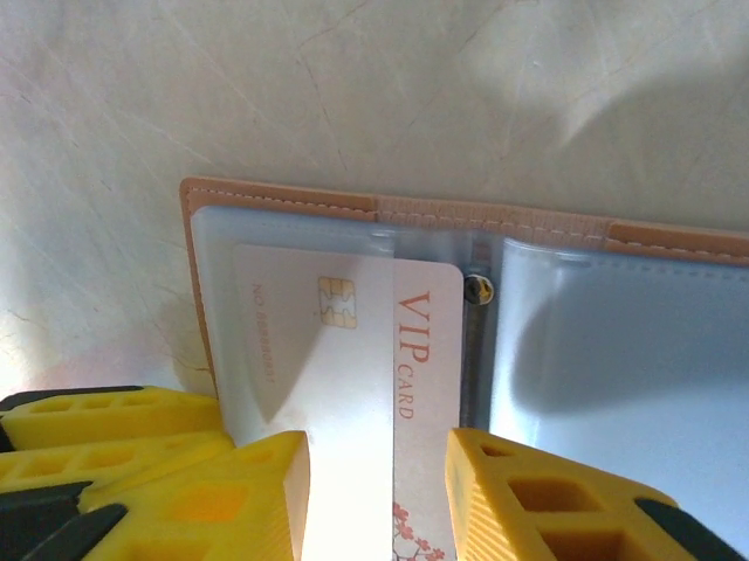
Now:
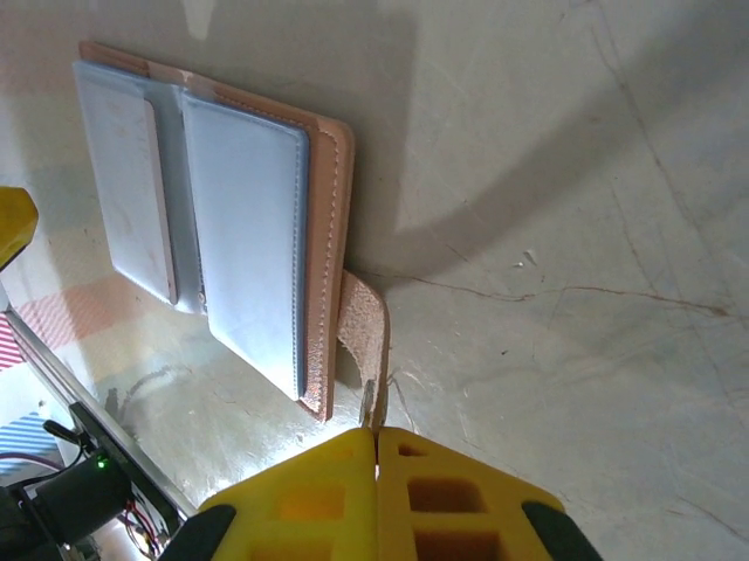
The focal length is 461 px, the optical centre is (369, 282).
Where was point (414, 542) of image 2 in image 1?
on the gripper
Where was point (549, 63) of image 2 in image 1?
out of view
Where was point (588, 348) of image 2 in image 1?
out of view
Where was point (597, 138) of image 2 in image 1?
out of view
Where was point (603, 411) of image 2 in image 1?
out of view
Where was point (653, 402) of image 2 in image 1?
out of view
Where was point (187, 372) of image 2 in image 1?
out of view
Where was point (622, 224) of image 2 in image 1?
out of view
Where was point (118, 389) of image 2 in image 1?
out of view
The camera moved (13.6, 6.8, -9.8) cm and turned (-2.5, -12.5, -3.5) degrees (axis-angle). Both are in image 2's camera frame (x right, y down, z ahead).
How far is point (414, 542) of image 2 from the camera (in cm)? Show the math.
In image 1: it moves with the camera, so can't triangulate
Depth by eye ≈ 5.5 cm
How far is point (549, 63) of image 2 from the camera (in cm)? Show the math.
In image 1: out of view, so can't triangulate
Depth by eye ≈ 8.4 cm
